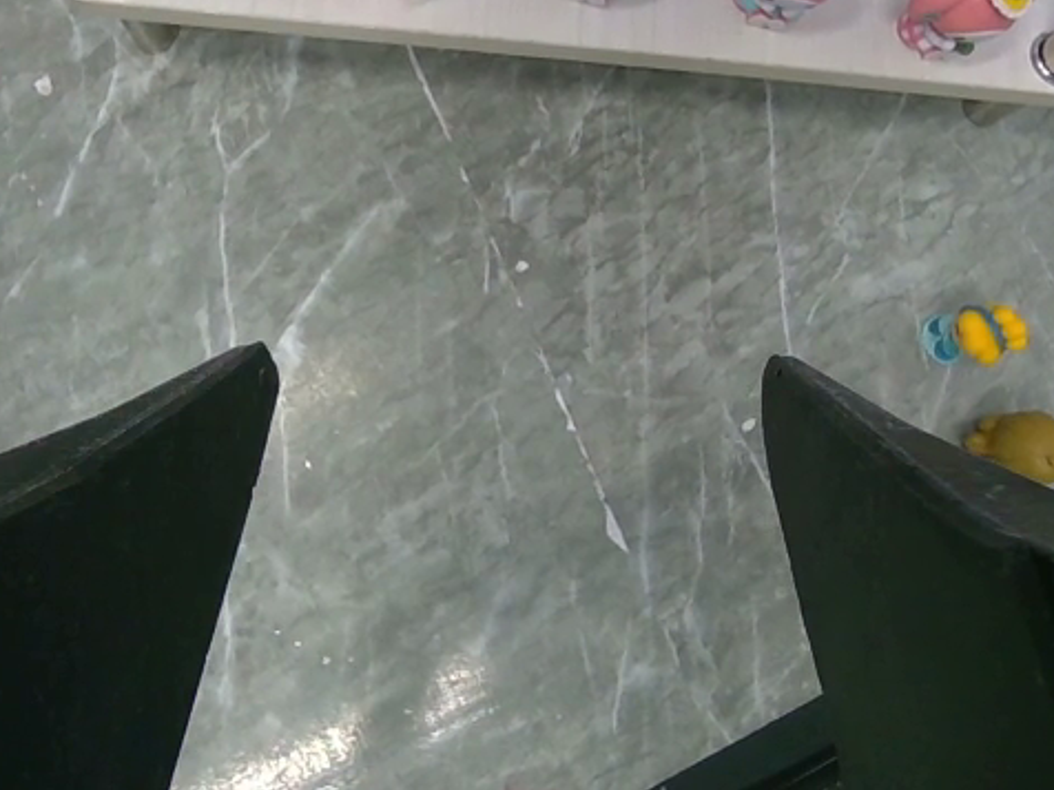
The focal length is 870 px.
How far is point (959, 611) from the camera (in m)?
0.08
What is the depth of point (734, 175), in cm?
47.4
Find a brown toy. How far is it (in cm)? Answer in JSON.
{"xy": [1030, 443], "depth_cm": 41.9}
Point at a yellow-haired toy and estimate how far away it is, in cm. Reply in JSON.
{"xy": [982, 333], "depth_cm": 42.5}
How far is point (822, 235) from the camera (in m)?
0.47
